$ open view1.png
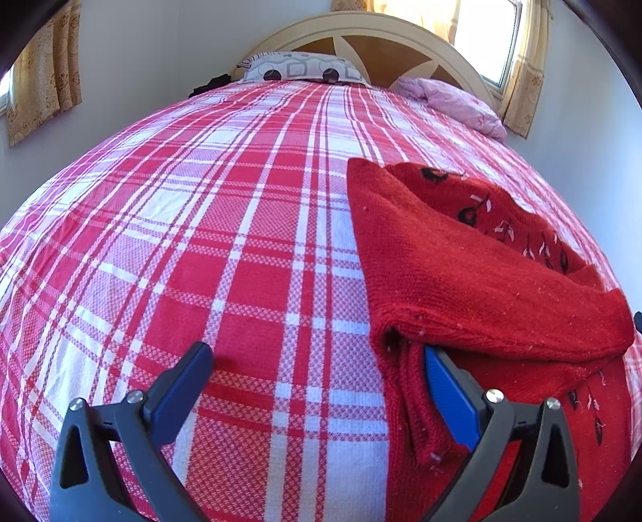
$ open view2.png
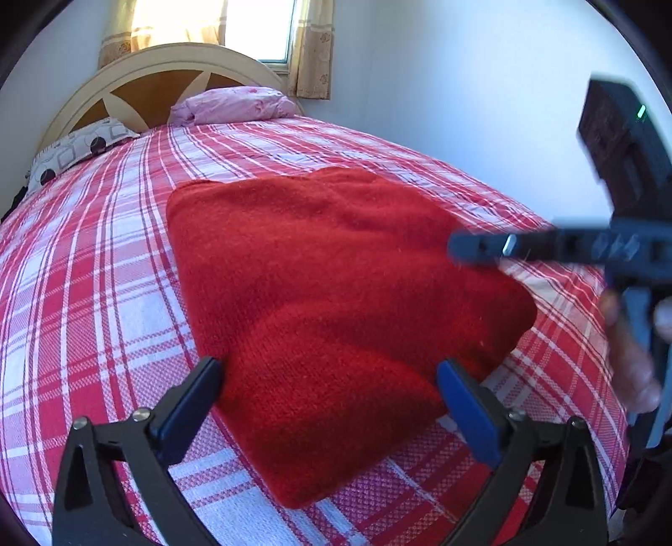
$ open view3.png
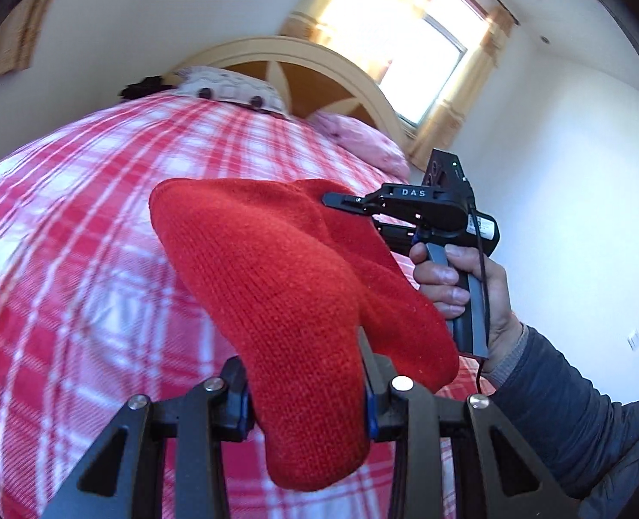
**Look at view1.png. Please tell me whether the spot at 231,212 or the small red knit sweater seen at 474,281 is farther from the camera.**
the spot at 231,212

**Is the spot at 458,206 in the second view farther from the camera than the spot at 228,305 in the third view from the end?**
yes

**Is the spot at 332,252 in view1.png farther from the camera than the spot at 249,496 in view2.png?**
yes

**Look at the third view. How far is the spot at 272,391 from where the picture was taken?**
76 mm

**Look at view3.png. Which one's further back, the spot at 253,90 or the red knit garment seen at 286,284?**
the spot at 253,90

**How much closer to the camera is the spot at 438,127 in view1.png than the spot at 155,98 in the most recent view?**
142 mm

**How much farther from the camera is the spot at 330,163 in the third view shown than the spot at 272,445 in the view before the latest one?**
846 mm

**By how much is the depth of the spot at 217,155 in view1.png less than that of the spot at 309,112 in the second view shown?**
1284 mm

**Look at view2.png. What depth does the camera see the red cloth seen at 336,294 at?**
127 mm

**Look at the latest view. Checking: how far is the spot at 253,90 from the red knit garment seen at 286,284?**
1360 mm

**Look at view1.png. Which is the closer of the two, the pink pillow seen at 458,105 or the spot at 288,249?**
the spot at 288,249

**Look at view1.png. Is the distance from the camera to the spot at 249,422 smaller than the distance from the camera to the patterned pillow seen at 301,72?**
yes

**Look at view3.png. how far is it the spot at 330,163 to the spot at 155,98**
744 mm

